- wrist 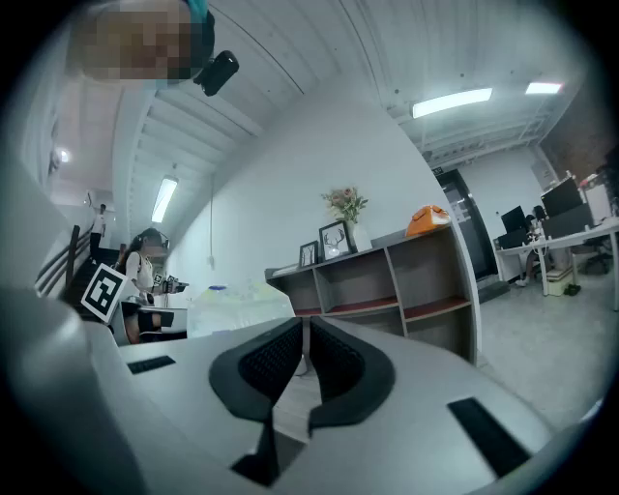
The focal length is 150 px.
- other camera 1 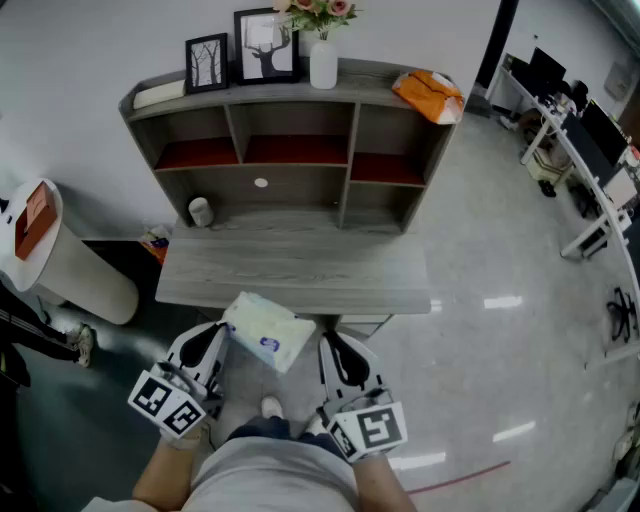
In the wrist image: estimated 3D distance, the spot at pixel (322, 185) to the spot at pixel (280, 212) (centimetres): 33.9
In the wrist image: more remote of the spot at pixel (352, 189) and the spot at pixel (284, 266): spot at pixel (284, 266)
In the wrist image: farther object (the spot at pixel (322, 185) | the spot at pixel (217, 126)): spot at pixel (217, 126)
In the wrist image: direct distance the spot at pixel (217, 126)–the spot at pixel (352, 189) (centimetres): 184.9
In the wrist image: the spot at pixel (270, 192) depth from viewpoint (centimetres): 106.6
